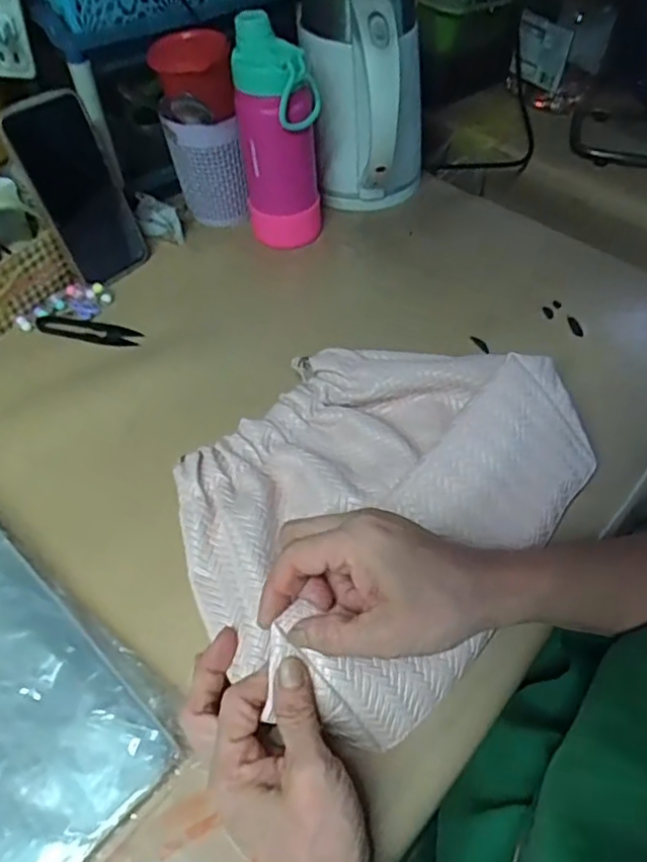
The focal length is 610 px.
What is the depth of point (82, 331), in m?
0.575
